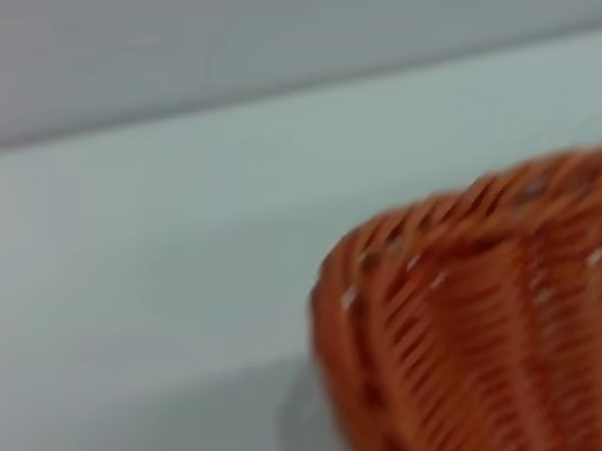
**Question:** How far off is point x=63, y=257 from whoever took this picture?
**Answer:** 401 mm

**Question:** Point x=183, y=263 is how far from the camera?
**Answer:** 397 mm

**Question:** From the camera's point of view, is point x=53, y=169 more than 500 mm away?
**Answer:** Nope

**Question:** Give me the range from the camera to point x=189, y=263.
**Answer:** 397 mm

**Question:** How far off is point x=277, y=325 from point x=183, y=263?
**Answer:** 41 mm

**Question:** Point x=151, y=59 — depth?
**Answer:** 427 mm

